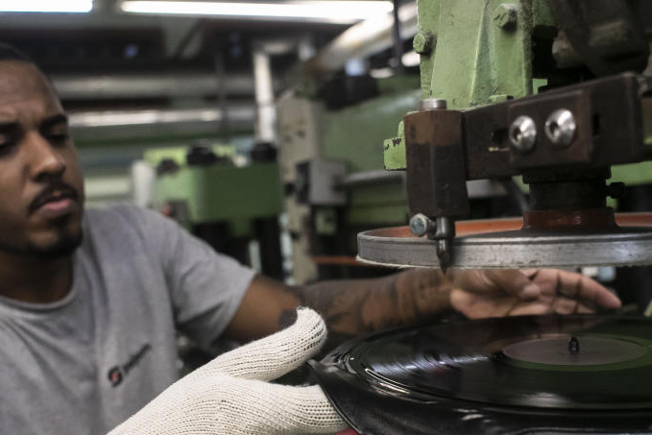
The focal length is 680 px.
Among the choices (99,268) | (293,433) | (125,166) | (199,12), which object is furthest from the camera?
(125,166)

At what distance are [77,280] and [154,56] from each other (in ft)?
13.4

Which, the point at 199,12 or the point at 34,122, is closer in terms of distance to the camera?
the point at 34,122

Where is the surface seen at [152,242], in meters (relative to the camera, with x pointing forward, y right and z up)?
(1.55, -0.40, -0.06)

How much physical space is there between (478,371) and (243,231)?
237 cm

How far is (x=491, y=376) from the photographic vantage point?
0.75 m

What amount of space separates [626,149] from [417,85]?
5.41ft

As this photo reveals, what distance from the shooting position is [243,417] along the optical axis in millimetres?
722

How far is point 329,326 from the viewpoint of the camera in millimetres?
1388

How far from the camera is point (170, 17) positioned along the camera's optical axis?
16.0ft

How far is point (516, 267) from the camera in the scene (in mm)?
570

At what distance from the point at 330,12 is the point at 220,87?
3.84ft

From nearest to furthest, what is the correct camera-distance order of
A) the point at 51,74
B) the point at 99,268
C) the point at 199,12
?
the point at 99,268 → the point at 199,12 → the point at 51,74

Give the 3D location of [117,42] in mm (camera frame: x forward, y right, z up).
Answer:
(5333, -1608, 1347)

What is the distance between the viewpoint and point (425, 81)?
0.81 metres

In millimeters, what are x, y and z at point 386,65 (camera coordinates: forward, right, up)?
(4423, 394, 982)

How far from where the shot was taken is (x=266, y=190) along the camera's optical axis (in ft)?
9.98

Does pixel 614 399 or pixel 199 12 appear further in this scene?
pixel 199 12

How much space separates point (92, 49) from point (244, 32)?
1203 millimetres

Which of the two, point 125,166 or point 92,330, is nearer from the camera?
point 92,330

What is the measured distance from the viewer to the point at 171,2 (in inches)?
126

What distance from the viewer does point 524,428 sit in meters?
0.53

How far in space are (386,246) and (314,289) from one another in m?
0.86
